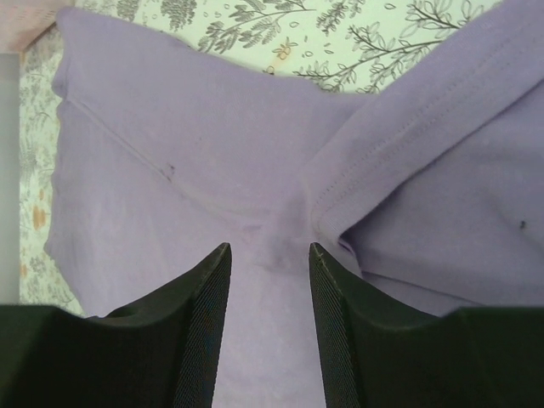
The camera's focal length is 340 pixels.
closest to cam between the spot at pixel (3, 246) and the spot at pixel (393, 207)?
a: the spot at pixel (393, 207) b: the spot at pixel (3, 246)
a: the spot at pixel (393, 207)
please estimate depth for the spot at pixel (336, 84)
a: 18.6 cm b: 30.8 cm
a: 18.6 cm
what depth is the spot at pixel (252, 169) at
a: 2.7 cm b: 10.9 cm c: 5.4 cm d: 21.9 cm
d: 21.9 cm
Tell me the distance from the viewpoint to the spot at pixel (204, 26).
a: 12.7 cm b: 53.4 cm c: 26.1 cm d: 109.2 cm
c: 26.1 cm
Compute the depth of the spot at pixel (167, 96) in camera coordinates.
a: 29.1 cm b: 13.1 cm c: 43.5 cm d: 19.5 cm
a: 29.1 cm
Taking 50 cm as the threshold, is the spot at pixel (283, 177) beyond it from the camera?
a: Yes b: No
b: No
If you stretched a string from the spot at pixel (3, 246) straight to the spot at pixel (204, 26), how long would it be?
a: 15.1 cm b: 32.6 cm c: 70.1 cm d: 150.8 cm
c: 70.1 cm
The spot at pixel (283, 177) to the spot at pixel (393, 207), how far?
a: 32.7 cm b: 15.1 cm c: 3.2 cm d: 7.0 cm
d: 7.0 cm
